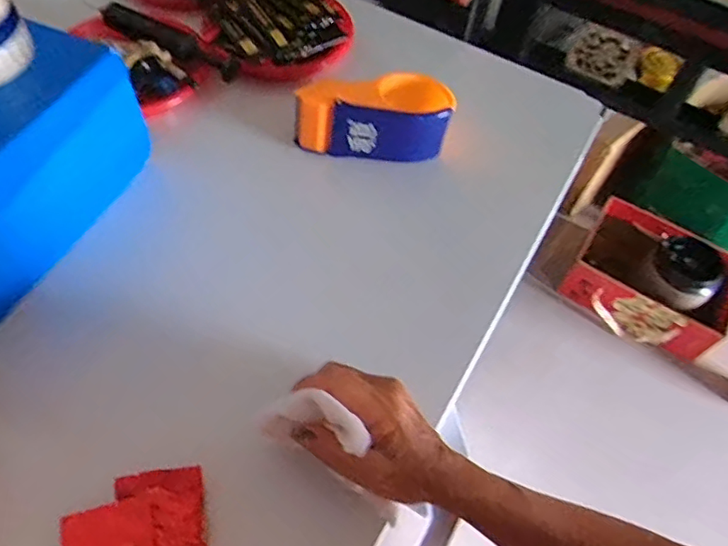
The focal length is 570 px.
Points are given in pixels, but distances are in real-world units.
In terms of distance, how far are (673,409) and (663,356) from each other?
147 mm

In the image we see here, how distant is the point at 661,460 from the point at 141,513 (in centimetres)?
161.7

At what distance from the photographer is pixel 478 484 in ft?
1.24

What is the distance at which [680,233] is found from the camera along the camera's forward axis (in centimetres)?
155.7

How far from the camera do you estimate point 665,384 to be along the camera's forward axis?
1518 mm

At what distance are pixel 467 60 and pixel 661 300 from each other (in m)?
1.05

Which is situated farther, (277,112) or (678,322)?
(678,322)

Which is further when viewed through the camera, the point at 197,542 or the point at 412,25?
the point at 412,25

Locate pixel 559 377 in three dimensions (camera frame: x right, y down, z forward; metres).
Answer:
(0.535, 0.286, 1.584)

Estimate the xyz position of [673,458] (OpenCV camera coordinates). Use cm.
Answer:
(84.7, 50.8, 159.0)

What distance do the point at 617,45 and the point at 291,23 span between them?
0.68 m

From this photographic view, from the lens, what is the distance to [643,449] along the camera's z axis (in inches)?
63.48

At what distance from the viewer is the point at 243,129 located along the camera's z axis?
58.4 centimetres

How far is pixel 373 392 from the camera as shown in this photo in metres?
0.36

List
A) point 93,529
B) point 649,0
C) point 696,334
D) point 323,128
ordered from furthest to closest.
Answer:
point 696,334
point 649,0
point 323,128
point 93,529

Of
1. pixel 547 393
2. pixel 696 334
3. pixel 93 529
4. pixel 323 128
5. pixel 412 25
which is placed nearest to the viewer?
pixel 93 529

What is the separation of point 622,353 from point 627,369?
44 millimetres

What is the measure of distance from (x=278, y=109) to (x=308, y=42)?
0.10 metres

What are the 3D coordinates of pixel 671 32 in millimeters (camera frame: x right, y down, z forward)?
(498, -392, 944)

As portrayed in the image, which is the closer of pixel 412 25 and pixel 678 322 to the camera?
pixel 412 25

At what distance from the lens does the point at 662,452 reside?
5.238 feet

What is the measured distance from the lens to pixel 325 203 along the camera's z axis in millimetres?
603

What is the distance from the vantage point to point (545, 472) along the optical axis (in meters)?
1.69
